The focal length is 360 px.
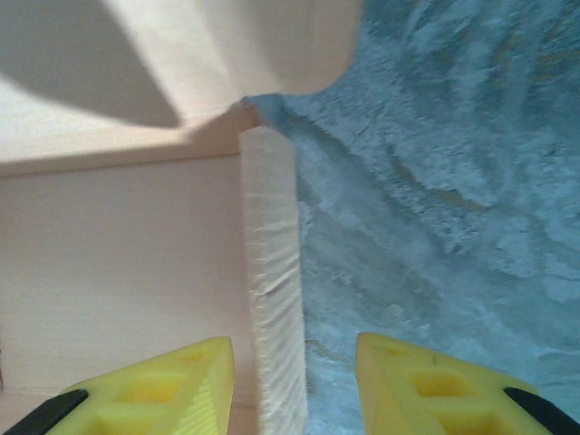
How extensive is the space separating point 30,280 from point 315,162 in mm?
141

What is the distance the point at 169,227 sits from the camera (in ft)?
0.472

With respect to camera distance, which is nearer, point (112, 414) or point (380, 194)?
point (112, 414)

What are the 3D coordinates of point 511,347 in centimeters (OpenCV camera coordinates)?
(7.6, 4.5, 12.1)

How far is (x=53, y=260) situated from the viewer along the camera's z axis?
15.7 centimetres

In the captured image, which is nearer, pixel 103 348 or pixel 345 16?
pixel 345 16

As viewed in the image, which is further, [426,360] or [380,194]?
[380,194]

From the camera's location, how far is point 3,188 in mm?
160

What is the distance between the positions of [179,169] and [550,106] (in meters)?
0.133

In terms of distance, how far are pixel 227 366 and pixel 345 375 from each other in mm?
62

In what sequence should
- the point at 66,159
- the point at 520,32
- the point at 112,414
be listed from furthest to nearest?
the point at 66,159 → the point at 520,32 → the point at 112,414

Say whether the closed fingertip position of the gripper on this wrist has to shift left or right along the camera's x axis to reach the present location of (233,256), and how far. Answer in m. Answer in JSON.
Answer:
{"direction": "left", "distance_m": 0.024}

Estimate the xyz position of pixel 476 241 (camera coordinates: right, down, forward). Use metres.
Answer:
(0.064, 0.008, 0.121)

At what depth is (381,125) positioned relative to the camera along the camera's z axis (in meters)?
0.125

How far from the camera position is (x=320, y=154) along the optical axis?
0.130m

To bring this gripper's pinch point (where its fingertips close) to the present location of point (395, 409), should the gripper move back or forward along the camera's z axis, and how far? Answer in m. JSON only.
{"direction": "back", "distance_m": 0.032}

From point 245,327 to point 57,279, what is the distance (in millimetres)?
89

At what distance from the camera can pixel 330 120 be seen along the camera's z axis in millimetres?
128

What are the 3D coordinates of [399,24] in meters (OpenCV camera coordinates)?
(0.037, -0.067, 0.121)

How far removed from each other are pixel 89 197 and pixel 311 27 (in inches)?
4.48

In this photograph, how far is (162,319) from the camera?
0.148 m

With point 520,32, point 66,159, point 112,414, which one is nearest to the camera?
point 112,414

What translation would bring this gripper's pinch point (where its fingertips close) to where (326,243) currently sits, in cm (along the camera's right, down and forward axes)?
(1.2, -2.6, 3.8)

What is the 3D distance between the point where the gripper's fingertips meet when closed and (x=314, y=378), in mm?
51

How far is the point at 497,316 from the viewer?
12.1 cm

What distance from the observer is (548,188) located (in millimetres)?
115

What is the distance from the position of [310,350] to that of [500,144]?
10.0 cm
